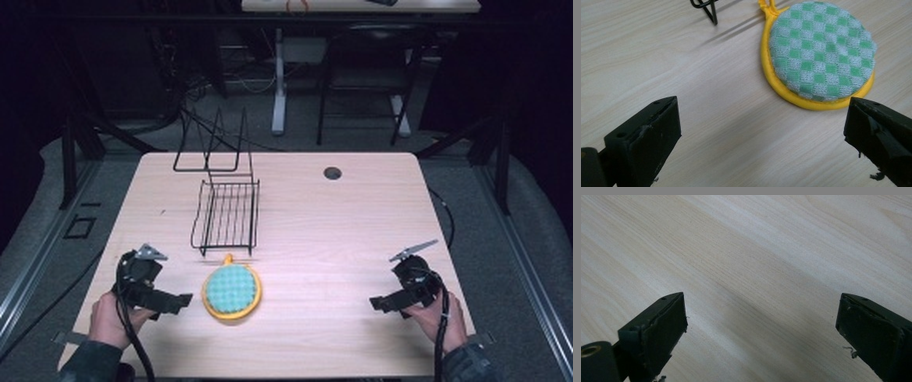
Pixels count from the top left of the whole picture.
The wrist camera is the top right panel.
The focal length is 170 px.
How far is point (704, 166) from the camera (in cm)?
15.6
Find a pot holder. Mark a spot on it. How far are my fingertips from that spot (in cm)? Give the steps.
Where the fingertips would meet: at (761, 104), depth ≈ 11.4 cm
Pot holder: at (820, 54), depth ≈ 16.2 cm
Ahead = object depth - fingertip depth = 16.2 - 11.4 = 4.8 cm
Right of the fingertips ≈ 6.1 cm
Down from the fingertips ≈ -4.5 cm
Distance = √(ahead² + right² + down²) = √(4.8² + 6.1² + (-4.5)²) = 9.0 cm
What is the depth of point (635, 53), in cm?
17.8
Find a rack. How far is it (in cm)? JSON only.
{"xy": [713, 15], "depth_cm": 17.3}
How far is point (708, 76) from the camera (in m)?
0.178
